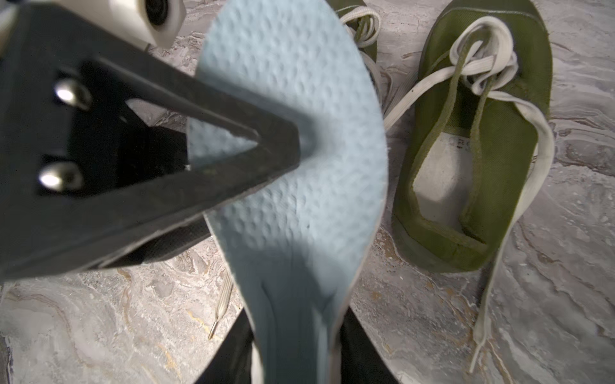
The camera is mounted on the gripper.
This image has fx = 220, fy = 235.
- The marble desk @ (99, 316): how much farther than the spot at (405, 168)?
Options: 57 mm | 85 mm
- 85 mm
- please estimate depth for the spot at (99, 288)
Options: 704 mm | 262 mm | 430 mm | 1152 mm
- 262 mm
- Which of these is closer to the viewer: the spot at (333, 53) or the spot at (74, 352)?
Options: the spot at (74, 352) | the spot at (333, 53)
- the spot at (333, 53)
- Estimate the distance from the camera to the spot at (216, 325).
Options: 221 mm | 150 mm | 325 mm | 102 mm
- 221 mm
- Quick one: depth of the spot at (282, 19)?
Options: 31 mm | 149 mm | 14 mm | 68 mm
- 68 mm
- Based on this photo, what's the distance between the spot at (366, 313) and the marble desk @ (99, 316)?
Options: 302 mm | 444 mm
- 302 mm
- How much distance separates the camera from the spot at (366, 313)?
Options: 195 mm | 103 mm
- 195 mm
